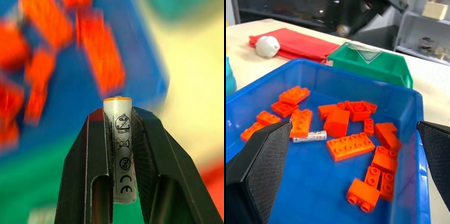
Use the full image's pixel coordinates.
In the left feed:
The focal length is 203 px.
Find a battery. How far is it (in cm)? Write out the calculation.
Pixel: (121, 149)
Edges: (116, 97), (126, 203)
Apparent size = √((126 - 116)² + (203 - 97)²) = 106 px
Physical size ≈ 4.7 cm
Depth = focal length × physical size / apparent size = 203 × 4.7 / 106 = 9.0 cm
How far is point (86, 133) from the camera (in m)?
0.077
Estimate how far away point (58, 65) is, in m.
0.213
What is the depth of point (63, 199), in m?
0.056
